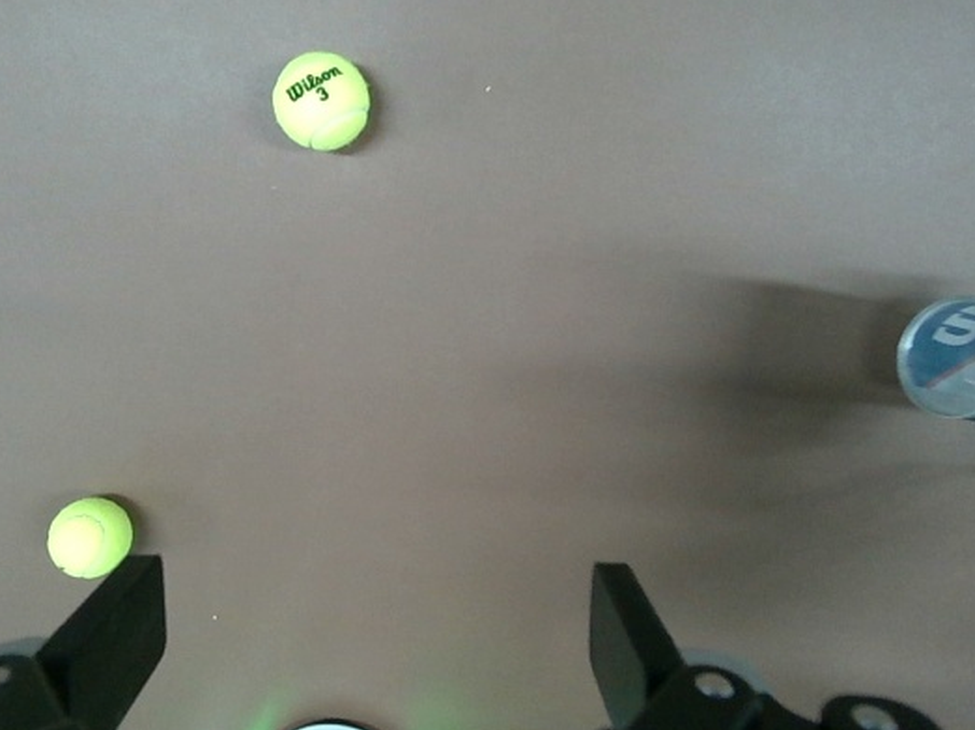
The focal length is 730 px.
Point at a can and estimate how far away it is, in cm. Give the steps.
Position in the image: (955, 348)
Edges: (956, 297), (956, 417)
Size in the image = 417 - 297 = 120 px
True size ≈ 8.4 cm
Depth = focal length · true size / size in the image = 730 · 8.4 / 120 = 51.1 cm
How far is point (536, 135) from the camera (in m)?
0.555
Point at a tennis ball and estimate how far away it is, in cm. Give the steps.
Position in the image: (320, 92)
Edges: (321, 53), (321, 150)
Size in the image = 150 - 53 = 97 px
True size ≈ 6.6 cm
Depth = focal length · true size / size in the image = 730 · 6.6 / 97 = 49.7 cm
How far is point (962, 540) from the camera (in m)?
0.621
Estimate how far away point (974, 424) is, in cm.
59.7
